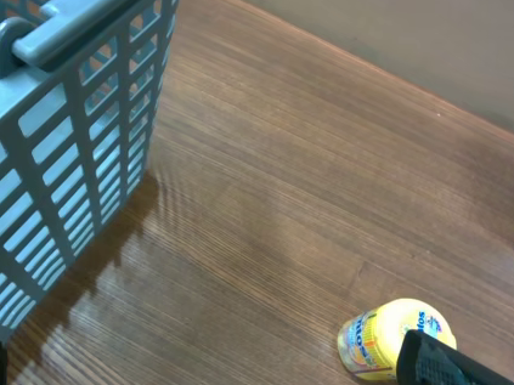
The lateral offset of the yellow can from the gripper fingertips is 13cm to the right.
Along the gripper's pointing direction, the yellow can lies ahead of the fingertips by 16cm.
